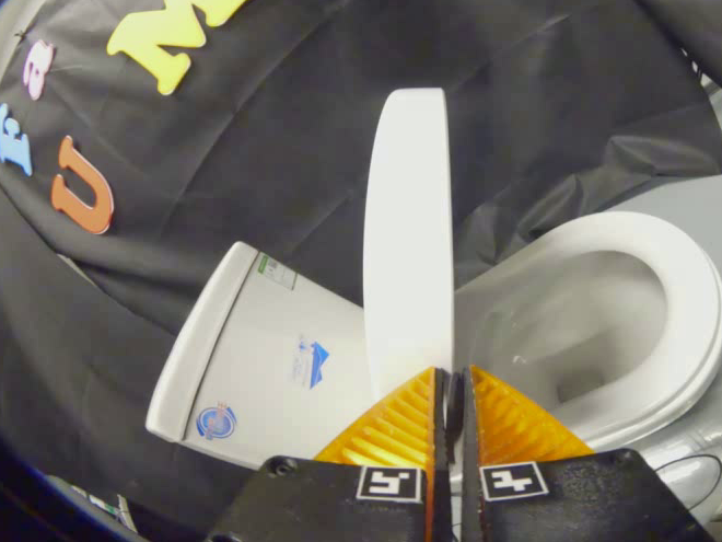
Of the tank at (x=266, y=356) and the surface at (x=427, y=441), the one sitting further away is the tank at (x=266, y=356).
Of the surface at (x=200, y=329) and the seat at (x=670, y=290), the one sitting further away is the surface at (x=200, y=329).
Of the surface at (x=257, y=206) and the surface at (x=591, y=81), the one sitting further away is the surface at (x=257, y=206).
Of the surface at (x=211, y=285) and the surface at (x=472, y=139), the one sitting further away is the surface at (x=472, y=139).
The distance between the lens and the surface at (x=560, y=169) is 37.8 inches.
The segment joining the surface at (x=472, y=139) and the seat at (x=670, y=290) has a length of 32.1 inches.
A string stretched from the surface at (x=211, y=285) to the tank at (x=266, y=356) would measure 5.2 inches.
